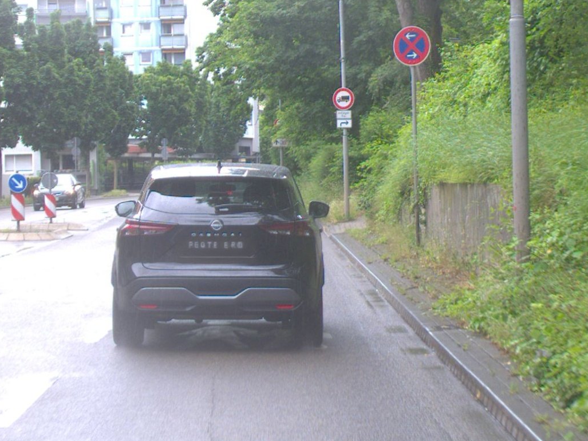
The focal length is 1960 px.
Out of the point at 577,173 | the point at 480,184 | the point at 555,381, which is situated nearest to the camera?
the point at 555,381

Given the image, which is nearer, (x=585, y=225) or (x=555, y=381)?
(x=555, y=381)

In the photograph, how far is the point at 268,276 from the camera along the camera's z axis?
15.9m

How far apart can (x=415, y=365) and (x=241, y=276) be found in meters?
1.58

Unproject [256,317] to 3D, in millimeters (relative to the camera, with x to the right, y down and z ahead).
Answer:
(-304, 779, 15891)

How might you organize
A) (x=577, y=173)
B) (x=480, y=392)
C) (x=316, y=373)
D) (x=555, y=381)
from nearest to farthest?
(x=555, y=381) → (x=480, y=392) → (x=316, y=373) → (x=577, y=173)

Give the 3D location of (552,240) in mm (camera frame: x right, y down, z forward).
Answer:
(2184, 167, 16658)

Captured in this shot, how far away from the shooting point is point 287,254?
15.9 m

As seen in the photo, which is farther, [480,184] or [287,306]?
[480,184]

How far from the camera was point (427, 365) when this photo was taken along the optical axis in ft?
51.7

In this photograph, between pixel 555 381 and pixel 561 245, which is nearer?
pixel 555 381

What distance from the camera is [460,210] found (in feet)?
88.1

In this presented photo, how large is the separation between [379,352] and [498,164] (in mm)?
4876

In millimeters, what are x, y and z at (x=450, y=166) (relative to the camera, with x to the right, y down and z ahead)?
(2183, -740, 27337)

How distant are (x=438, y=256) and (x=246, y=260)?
12585mm

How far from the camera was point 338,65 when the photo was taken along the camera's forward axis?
63.9 metres

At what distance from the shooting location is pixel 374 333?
18.5 metres

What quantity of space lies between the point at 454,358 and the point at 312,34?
154 ft

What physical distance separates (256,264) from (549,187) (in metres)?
2.74

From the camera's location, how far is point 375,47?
61.8 m

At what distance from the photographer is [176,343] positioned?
15820 mm

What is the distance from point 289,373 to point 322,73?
161 feet

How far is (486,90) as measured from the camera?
3077cm
